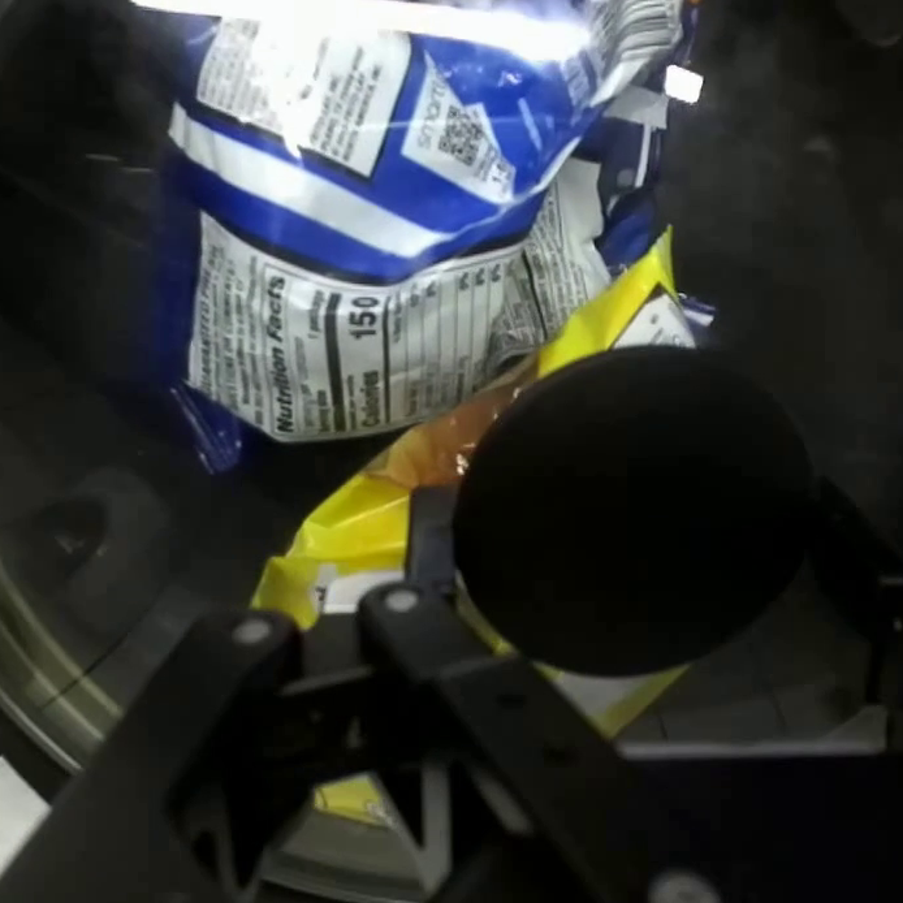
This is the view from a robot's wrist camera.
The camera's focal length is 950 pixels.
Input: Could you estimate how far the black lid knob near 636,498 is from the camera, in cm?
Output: The camera is 15.1 cm from the black lid knob near 636,498.
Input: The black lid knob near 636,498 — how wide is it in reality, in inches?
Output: Probably around 2.2 in.
